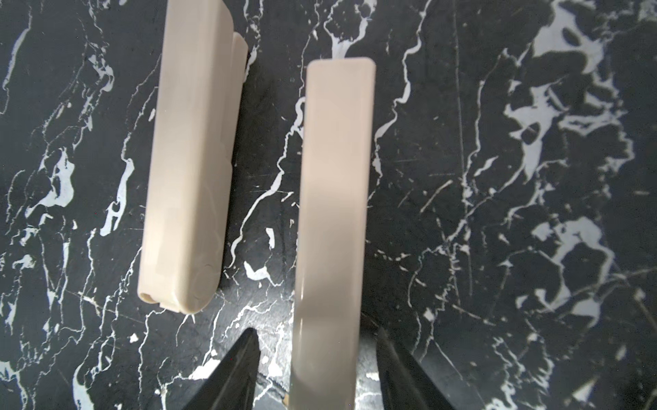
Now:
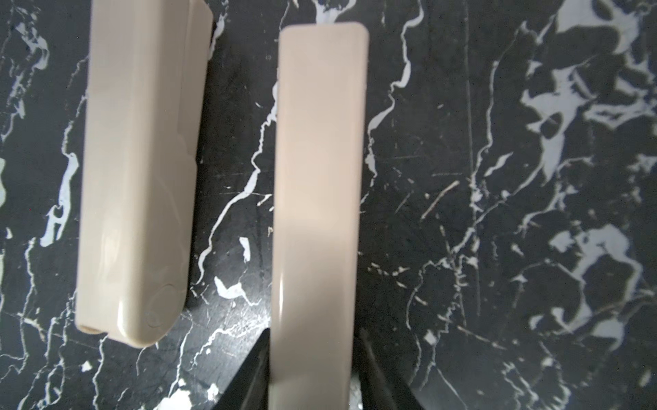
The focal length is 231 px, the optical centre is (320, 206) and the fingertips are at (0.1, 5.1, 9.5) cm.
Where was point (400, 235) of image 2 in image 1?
[402, 226]
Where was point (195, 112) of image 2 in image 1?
[232, 125]
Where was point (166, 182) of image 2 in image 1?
[207, 182]
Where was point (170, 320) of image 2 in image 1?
[207, 297]
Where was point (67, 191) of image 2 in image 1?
[124, 189]
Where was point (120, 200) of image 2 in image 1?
[177, 193]
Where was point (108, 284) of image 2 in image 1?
[164, 259]
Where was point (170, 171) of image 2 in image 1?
[214, 171]
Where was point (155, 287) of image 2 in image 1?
[199, 266]
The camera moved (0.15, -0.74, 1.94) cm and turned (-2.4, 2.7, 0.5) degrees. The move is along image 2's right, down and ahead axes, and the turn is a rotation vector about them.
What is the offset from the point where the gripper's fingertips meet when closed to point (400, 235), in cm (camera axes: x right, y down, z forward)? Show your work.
Match in image 1: (402, 226)
Lens distortion: small
With the camera's turn undone = (402, 226) rotated by (2.4, -2.7, -0.5) degrees = (390, 215)
Parallax in y = 215 - 235 = -20 px
Pixels from centre = 215 - 206 = 9 px
Depth = (focal length × move down - pixels from centre × move ahead) / parallax = (231 × (-0.74) - 9 × 1.94) / (-20) = (-170.94 - 17.46) / (-20) = -188.4 / (-20) = 9.4 cm
Right of the camera = (x - centre x) × depth / focal length = (400 - 320) × 9.4 / 231 = 3.3 cm
Down from the camera = (y - centre y) × depth / focal length = (235 - 206) × 9.4 / 231 = 1.2 cm
Offset = (right, down, depth) - fingertips = (3.3, 1.2, 9.4) - (0.1, 5.1, 9.5) = (3.2, -3.9, -0.1) cm
If I closed now, would that point be between the fingertips? no
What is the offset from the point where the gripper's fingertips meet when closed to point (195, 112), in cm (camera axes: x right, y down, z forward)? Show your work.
Match in image 1: (232, 125)
Lens distortion: small
With the camera's turn undone = (232, 125) rotated by (2.4, -2.7, -0.5) degrees = (217, 113)
Parallax in x = 217 - 195 = 22 px
Pixels from centre = 217 - 320 = -103 px
Depth = (focal length × move right - pixels from centre × move ahead) / parallax = (231 × 0.15 - (-103) × 1.94) / 22 = (34.65 - (-199.82)) / 22 = 234.47 / 22 = 10.7 cm
Right of the camera ≈ -5.8 cm
Down from the camera ≈ -4.1 cm
Offset = (right, down, depth) - fingertips = (-5.8, -4.1, 10.7) - (0.1, 5.1, 9.5) = (-5.9, -9.2, 1.2) cm
If I closed now, would that point be between the fingertips? no
